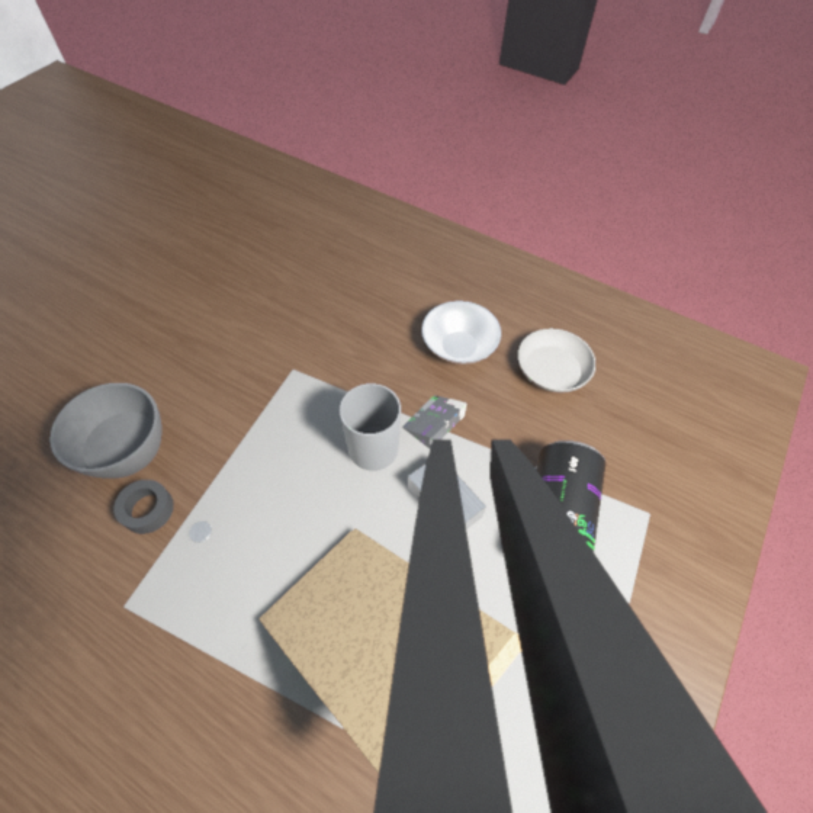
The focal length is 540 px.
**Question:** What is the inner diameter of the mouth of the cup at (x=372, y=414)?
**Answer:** 0.057 m

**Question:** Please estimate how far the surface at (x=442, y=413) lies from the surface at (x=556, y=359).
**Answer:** 0.169 m

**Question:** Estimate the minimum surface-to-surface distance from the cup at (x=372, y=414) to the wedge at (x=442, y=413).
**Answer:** 0.013 m

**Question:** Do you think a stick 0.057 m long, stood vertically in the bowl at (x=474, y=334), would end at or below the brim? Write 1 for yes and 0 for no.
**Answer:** 0

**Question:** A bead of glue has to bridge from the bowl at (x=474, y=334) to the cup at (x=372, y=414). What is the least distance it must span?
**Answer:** 0.102 m

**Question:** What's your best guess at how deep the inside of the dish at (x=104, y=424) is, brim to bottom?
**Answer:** 0.040 m

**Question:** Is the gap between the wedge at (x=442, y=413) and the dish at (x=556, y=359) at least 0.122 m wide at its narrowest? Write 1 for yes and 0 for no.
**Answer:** 0

